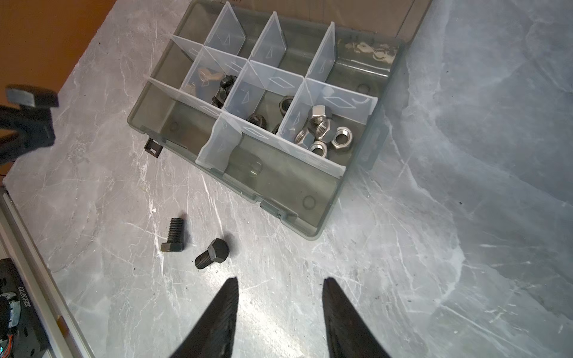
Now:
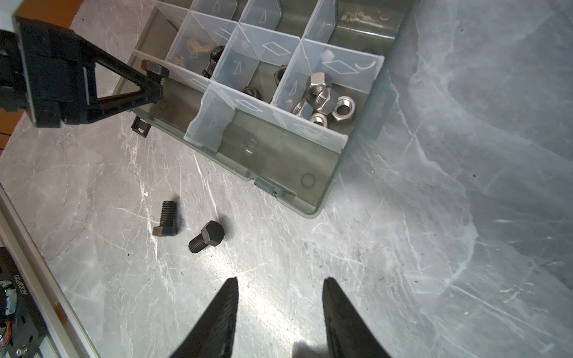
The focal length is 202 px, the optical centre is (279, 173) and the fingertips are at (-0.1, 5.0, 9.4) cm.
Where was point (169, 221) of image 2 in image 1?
[176, 237]
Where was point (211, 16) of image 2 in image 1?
[223, 52]
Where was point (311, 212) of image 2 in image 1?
[312, 234]
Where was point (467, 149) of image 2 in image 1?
[454, 178]
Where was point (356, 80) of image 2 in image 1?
[353, 113]
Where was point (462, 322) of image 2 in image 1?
[451, 340]
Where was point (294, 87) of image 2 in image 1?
[297, 117]
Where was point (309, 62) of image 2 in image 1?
[311, 95]
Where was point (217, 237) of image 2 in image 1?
[222, 254]
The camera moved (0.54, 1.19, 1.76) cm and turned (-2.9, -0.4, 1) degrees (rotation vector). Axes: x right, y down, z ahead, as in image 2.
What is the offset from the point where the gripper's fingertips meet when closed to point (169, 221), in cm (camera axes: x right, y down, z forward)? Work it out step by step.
Match in image 1: (176, 237)
Lens distortion: small
Without the rotation = (176, 237) rotated by (2.9, 0.4, -1) degrees = (180, 227)
Parallax in x = 180 − 169 = 11 px
Pixels from centre = 180 − 279 = -99 px
Depth = (focal length × move right − pixels from centre × move ahead) / parallax = (202 × 0.54 − (-99) × 1.76) / 11 = (109.08 − (-174.24)) / 11 = 283.32 / 11 = 25.8 cm
Right of the camera ≈ -14.2 cm
Down from the camera ≈ 5.8 cm
Offset = (right, down, depth) − fingertips = (-14.2, 5.8, 25.8) − (-0.1, 5.0, 9.4) = (-14.1, 0.8, 16.4) cm
Between the fingers? no
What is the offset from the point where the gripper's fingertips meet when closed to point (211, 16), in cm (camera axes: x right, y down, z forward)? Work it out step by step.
Match in image 1: (223, 52)
Lens distortion: small
Without the rotation = (223, 52) rotated by (2.9, 0.4, -1) degrees = (220, 39)
Parallax in y = 39 − 16 = 23 px
Pixels from centre = 39 − 173 = -134 px
Depth = (focal length × move down − pixels from centre × move ahead) / parallax = (202 × 1.19 − (-134) × 1.76) / 23 = (240.38 − (-235.84)) / 23 = 476.22 / 23 = 20.7 cm
Right of the camera ≈ -7.1 cm
Down from the camera ≈ -15.1 cm
Offset = (right, down, depth) − fingertips = (-7.1, -15.1, 20.7) − (-0.1, 5.0, 9.4) = (-7.0, -20.1, 11.3) cm
Between the fingers? no
